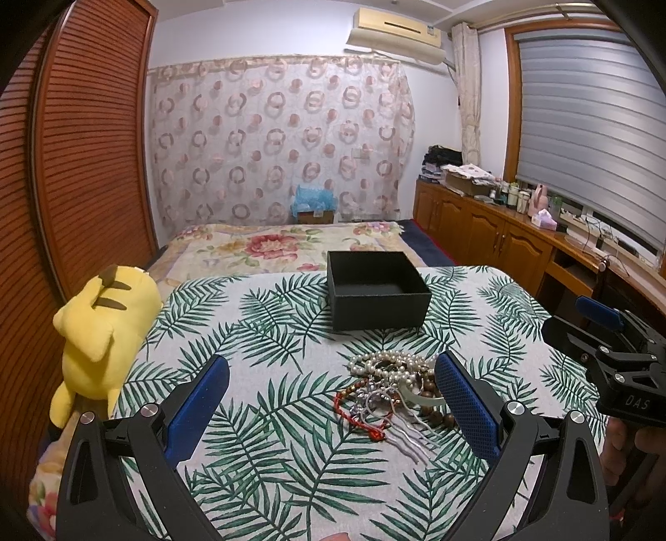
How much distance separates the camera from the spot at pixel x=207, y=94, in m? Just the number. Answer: 1.47
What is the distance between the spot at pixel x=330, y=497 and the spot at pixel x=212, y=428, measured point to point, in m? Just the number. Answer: 0.13
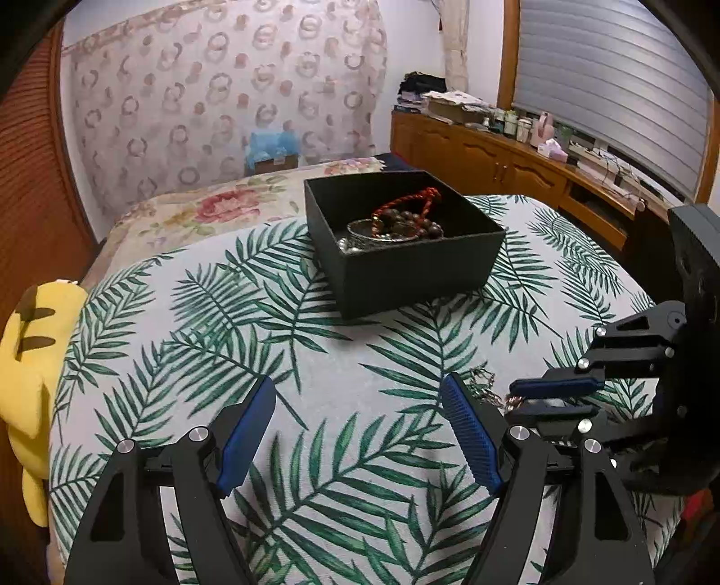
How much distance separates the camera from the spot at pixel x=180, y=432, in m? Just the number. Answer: 0.13
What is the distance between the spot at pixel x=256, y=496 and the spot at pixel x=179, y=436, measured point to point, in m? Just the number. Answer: 0.06
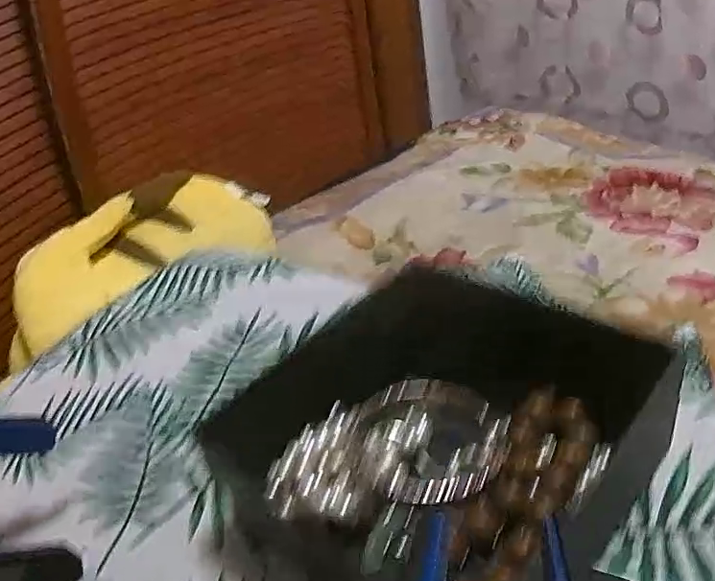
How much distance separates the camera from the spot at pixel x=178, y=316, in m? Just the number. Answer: 0.40
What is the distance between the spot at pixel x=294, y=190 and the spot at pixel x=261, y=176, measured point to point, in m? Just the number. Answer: 0.09
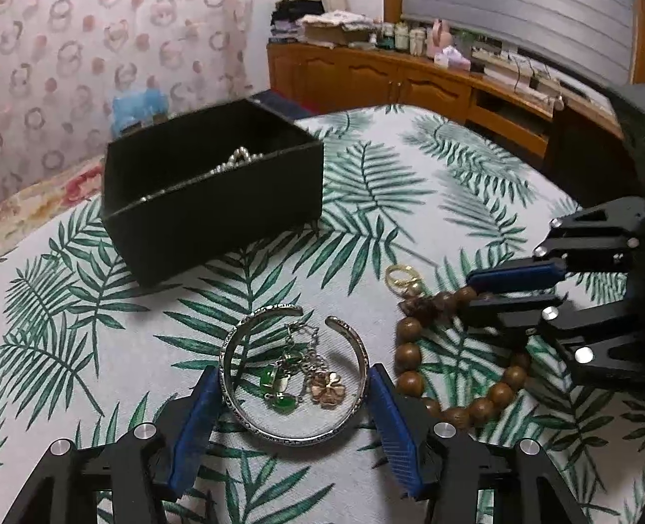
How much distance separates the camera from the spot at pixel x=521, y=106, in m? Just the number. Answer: 0.88
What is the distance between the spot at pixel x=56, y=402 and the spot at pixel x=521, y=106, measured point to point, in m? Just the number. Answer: 1.38
